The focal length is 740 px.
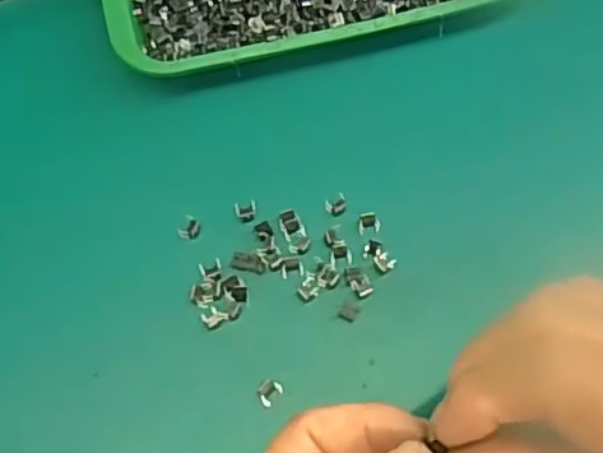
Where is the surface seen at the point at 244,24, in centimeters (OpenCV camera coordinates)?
(-2.6, -9.0, 32.5)

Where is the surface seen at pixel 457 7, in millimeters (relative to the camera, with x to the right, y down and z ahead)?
(71, -101, 329)

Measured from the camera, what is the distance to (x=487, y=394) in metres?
0.192

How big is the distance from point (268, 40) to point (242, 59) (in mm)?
16

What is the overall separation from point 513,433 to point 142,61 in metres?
0.207

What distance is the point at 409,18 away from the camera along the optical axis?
1.074 feet

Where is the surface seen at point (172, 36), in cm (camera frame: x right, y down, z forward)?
(-5.8, -8.5, 32.6)

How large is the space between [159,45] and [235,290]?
0.116 metres

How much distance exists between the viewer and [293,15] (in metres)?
0.324

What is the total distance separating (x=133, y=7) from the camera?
1.076 feet

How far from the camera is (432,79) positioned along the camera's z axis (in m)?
1.010

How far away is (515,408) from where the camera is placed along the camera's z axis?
18.8 centimetres

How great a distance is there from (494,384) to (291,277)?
12.1 centimetres

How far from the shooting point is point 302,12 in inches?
12.80

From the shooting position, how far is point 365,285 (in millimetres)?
296

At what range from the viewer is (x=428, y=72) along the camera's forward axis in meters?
1.014

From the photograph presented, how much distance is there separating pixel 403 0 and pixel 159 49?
0.369 ft
